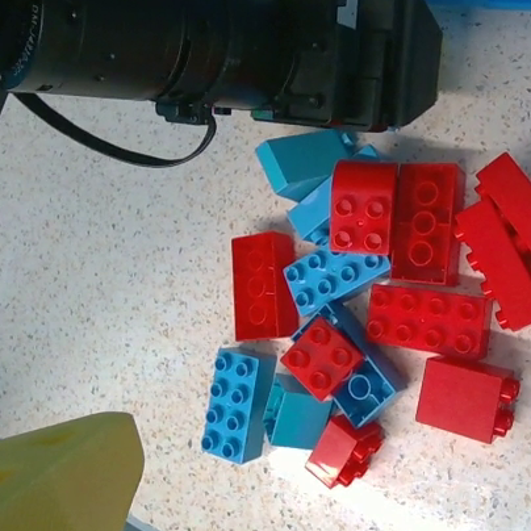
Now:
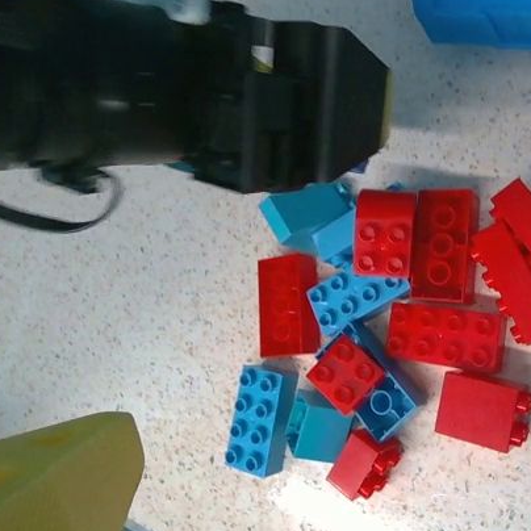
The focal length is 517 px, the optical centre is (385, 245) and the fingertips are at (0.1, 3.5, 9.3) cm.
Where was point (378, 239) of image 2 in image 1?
[356, 214]
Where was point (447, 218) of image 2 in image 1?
[430, 195]
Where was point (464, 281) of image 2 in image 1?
[447, 262]
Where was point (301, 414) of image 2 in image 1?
[278, 400]
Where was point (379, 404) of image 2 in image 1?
[357, 388]
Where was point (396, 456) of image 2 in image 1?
[377, 442]
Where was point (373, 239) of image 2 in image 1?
[351, 214]
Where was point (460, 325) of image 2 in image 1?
[443, 309]
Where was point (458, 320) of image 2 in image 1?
[440, 303]
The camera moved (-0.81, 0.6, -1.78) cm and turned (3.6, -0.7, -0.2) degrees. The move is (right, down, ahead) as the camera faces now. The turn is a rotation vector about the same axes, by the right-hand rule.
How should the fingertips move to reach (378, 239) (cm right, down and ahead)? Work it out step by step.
In image 1: (356, 214)
Lens distortion: small
With the camera's turn undone = (356, 214) rotated by (-3.6, 0.7, 0.2) degrees = (362, 246)
Parallax in x = 362 − 378 = -16 px
Pixels from centre = 362 − 385 = -23 px
Depth = (focal length × move right − pixels from centre × move ahead) / parallax = (517 × (-0.81) − (-23) × (-1.78)) / (-16) = (-418.77 − 40.94) / (-16) = -459.71 / (-16) = 28.7 cm
Right of the camera = (x − centre x) × depth / focal length = (378 − 385) × 28.7 / 517 = -0.4 cm
Down from the camera = (y − centre y) × depth / focal length = (239 − 245) × 28.7 / 517 = -0.3 cm
Offset = (right, down, depth) − fingertips = (-0.4, -0.3, 28.7) − (0.1, 3.5, 9.3) = (-0.5, -3.8, 19.4) cm
Between the fingers? no
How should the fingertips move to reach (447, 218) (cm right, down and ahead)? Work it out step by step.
In image 1: (430, 195)
Lens distortion: small
With the camera's turn undone = (430, 195) rotated by (-3.6, 0.7, 0.2) degrees = (436, 228)
Parallax in x = 436 − 447 = -11 px
Pixels from centre = 436 − 385 = 51 px
Depth = (focal length × move right − pixels from centre × move ahead) / parallax = (517 × (-0.81) − 51 × (-1.78)) / (-11) = (-418.77 − (-90.78)) / (-11) = -327.99 / (-11) = 29.8 cm
Right of the camera = (x − centre x) × depth / focal length = (447 − 385) × 29.8 / 517 = 3.6 cm
Down from the camera = (y − centre y) × depth / focal length = (218 − 245) × 29.8 / 517 = -1.6 cm
Offset = (right, down, depth) − fingertips = (3.6, -1.6, 29.8) − (0.1, 3.5, 9.3) = (3.5, -5.1, 20.5) cm
Between the fingers? no
